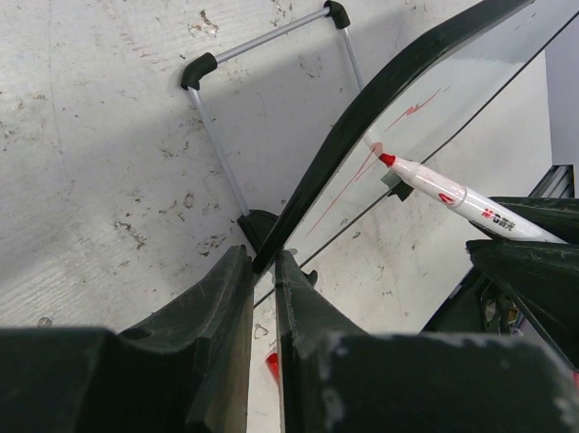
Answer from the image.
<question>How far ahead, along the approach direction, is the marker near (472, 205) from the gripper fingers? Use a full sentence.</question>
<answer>The remaining forward travel before the fingers are even with the marker near (472, 205) is 1.0 centimetres.</answer>
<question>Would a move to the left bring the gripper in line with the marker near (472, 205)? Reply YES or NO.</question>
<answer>NO.</answer>
